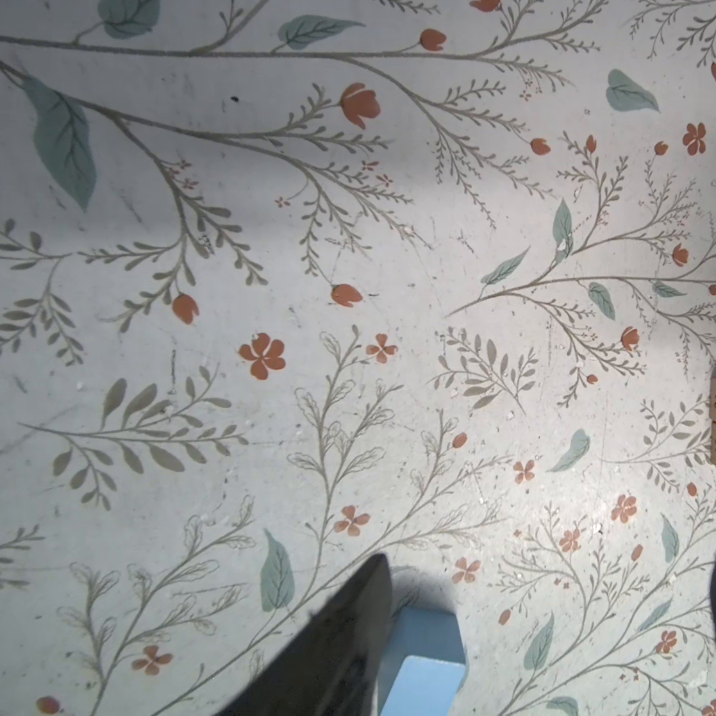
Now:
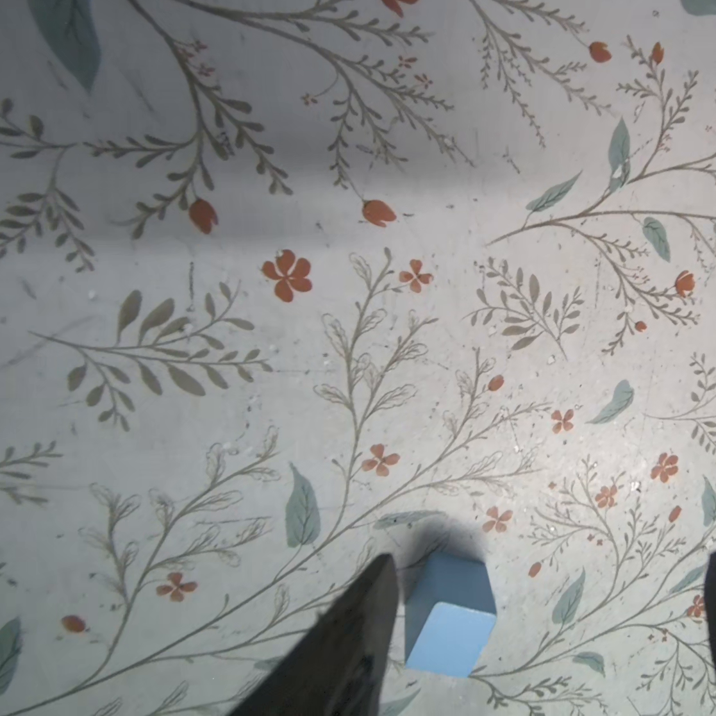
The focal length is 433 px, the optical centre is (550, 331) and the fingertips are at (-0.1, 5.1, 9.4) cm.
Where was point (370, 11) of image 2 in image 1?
[336, 126]
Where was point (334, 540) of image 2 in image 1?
[308, 601]
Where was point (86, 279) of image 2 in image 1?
[74, 371]
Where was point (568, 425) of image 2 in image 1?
[529, 475]
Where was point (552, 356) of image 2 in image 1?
[511, 411]
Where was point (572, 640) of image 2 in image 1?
[545, 686]
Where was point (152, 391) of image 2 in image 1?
[133, 470]
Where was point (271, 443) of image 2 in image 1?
[247, 512]
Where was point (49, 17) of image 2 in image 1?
[51, 150]
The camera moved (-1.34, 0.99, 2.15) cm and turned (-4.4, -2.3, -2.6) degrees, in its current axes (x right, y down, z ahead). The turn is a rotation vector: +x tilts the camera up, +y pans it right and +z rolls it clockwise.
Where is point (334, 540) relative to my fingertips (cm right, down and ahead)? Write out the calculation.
Same point in image 1: (308, 601)
Lens distortion: small
Without the rotation = (308, 601) rotated by (4.4, 2.3, 2.6) degrees = (329, 542)
Parallax in x = 329 - 334 = -5 px, too small to triangulate
Depth: about 18.8 cm
Right of the camera: about -9.4 cm
Down from the camera: about 8.5 cm
From the fingertips = (right, down, depth) - fingertips = (-9.4, 8.5, 18.8) - (-0.1, 5.1, 9.4) = (-9.3, 3.4, 9.4) cm
Between the fingers? no
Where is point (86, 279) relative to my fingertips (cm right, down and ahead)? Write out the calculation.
Same point in image 1: (74, 371)
Lens distortion: small, but non-square pixels can throw off triangulation
Depth: about 14.4 cm
Right of the camera = (x - centre x) * depth / focal length = (86 - 550) * 14.4 / 433 = -15.4 cm
Down from the camera = (y - centre y) * depth / focal length = (279 - 331) * 14.4 / 433 = -1.7 cm
From the fingertips = (right, down, depth) - fingertips = (-15.4, -1.7, 14.4) - (-0.1, 5.1, 9.4) = (-15.3, -6.8, 5.0) cm
Between the fingers? no
